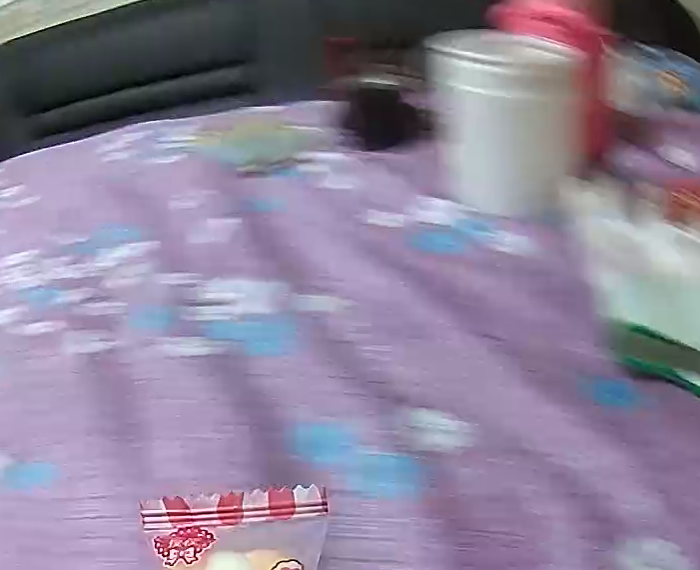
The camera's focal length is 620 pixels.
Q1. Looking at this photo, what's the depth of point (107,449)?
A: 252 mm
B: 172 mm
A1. A

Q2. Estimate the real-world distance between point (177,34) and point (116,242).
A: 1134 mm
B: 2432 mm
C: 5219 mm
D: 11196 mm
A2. A

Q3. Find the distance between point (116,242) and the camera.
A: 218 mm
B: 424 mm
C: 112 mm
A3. B

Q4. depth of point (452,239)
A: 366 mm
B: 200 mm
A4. A

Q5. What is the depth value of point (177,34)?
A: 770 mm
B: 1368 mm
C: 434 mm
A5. B

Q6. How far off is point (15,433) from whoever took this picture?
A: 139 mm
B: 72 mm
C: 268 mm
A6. C

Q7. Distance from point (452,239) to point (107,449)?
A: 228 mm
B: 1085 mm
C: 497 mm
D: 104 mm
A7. A

